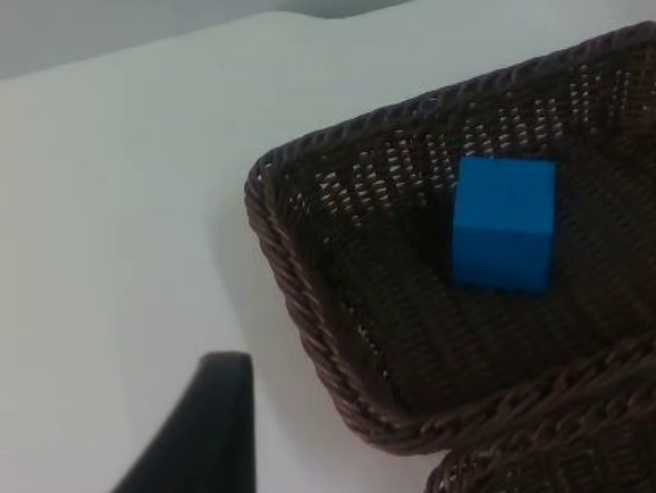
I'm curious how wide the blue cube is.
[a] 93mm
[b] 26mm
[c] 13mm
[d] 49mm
[d] 49mm
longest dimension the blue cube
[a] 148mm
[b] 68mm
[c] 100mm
[b] 68mm
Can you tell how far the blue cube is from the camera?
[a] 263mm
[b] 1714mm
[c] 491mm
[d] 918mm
[c] 491mm
